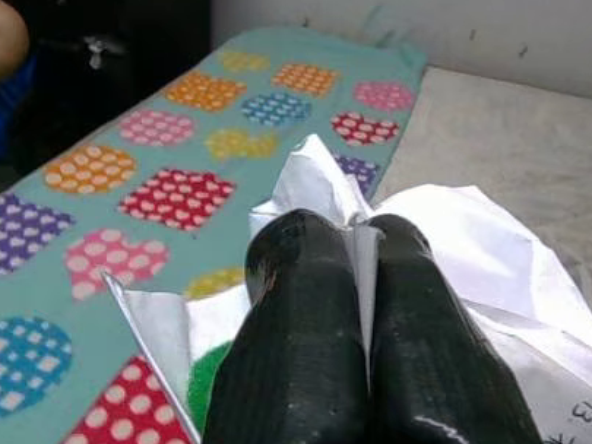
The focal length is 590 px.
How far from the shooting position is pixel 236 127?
1026mm

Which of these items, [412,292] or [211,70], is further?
[211,70]

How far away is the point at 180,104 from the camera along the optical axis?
1.079m

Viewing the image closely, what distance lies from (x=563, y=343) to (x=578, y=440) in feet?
0.053

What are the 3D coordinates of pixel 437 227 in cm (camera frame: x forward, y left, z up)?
(12.3, -2.9, -0.1)

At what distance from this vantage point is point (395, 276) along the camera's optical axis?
0.079 meters

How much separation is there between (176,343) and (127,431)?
1.569 ft

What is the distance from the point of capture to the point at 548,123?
115.9 centimetres

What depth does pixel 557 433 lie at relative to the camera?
102 millimetres

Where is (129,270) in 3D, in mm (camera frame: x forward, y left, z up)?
(719, 201, -60)

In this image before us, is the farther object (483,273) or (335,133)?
(335,133)

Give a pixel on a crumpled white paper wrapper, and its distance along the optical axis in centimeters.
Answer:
(484, 268), 11.8 centimeters

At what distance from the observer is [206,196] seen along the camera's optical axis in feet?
2.820

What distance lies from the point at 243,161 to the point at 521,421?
89.2 cm

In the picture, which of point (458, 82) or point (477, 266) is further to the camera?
point (458, 82)

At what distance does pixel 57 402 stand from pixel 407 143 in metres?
0.706

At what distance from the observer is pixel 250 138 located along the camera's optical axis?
1002 millimetres

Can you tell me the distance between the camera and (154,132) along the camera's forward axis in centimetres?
99.5
